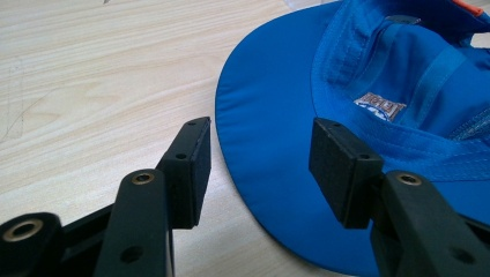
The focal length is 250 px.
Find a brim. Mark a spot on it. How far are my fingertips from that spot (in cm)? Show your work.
Where the fingertips would meet: at (267, 143), depth ≈ 11.2 cm
Brim: at (266, 113), depth ≈ 16.0 cm
Ahead = object depth − fingertip depth = 16.0 − 11.2 = 4.8 cm
Right of the fingertips ≈ 0.4 cm
Down from the fingertips ≈ -1.8 cm
Total distance = √(ahead² + right² + down²) = √(4.8² + 0.4² + (-1.8)²) = 5.1 cm
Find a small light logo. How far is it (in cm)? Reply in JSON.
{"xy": [385, 109], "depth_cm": 16.8}
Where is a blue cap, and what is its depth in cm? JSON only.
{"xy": [371, 65], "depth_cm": 18.6}
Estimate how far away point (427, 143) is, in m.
0.140
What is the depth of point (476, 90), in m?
0.146
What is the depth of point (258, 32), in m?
0.159
